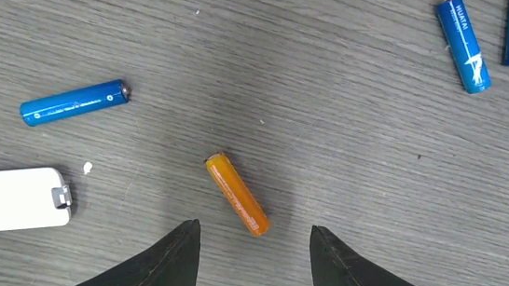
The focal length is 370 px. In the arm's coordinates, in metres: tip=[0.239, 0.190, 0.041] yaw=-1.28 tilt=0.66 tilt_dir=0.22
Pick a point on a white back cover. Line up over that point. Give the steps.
White back cover: pixel (12, 201)
Spot straight below the gripper: (252, 218)
Offset right in the picture ~ -0.106 m
Offset up in the picture ~ 0.009 m
Picture right, in the arm's axes = (cos(yaw), sin(yaw)) = (cos(-1.28), sin(-1.28)) = (0.287, -0.958)
Picture up, in the arm's axes = (-sin(yaw), cos(yaw)) = (0.958, 0.287)
Move = offset right * picture right + offset up * picture up = -0.106 * (0.287, -0.958) + 0.009 * (0.958, 0.287) = (-0.022, 0.104) m
New position = tip + move = (0.239, 0.190) + (-0.022, 0.104) = (0.217, 0.294) m
Distance to move = sqrt((-0.022)**2 + 0.104**2) = 0.106 m
Lined up before the move (within 0.02 m)? 0.106 >= 0.02, so no
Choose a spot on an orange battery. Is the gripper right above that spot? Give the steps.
Orange battery: pixel (236, 194)
Spot straight below the gripper: (252, 218)
Offset right in the picture ~ -0.007 m
Offset up in the picture ~ 0.011 m
Picture right, in the arm's axes = (cos(yaw), sin(yaw)) = (cos(-1.28), sin(-1.28)) = (0.287, -0.958)
Picture up, in the arm's axes = (-sin(yaw), cos(yaw)) = (0.958, 0.287)
Move = offset right * picture right + offset up * picture up = -0.007 * (0.287, -0.958) + 0.011 * (0.958, 0.287) = (0.009, 0.010) m
New position = tip + move = (0.239, 0.190) + (0.009, 0.010) = (0.248, 0.200) m
Distance to move = sqrt(0.009**2 + 0.010**2) = 0.013 m
Lined up (within 0.02 m)? 0.013 < 0.02, so yes
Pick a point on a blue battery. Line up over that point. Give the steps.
Blue battery: pixel (75, 102)
Spot straight below the gripper: (252, 218)
Offset right in the picture ~ -0.071 m
Offset up in the picture ~ 0.052 m
Picture right, in the arm's axes = (cos(yaw), sin(yaw)) = (cos(-1.28), sin(-1.28)) = (0.287, -0.958)
Picture up, in the arm's axes = (-sin(yaw), cos(yaw)) = (0.958, 0.287)
Move = offset right * picture right + offset up * picture up = -0.071 * (0.287, -0.958) + 0.052 * (0.958, 0.287) = (0.029, 0.083) m
New position = tip + move = (0.239, 0.190) + (0.029, 0.083) = (0.268, 0.273) m
Distance to move = sqrt(0.029**2 + 0.083**2) = 0.088 m
Lined up before the move (within 0.02 m)? 0.088 >= 0.02, so no
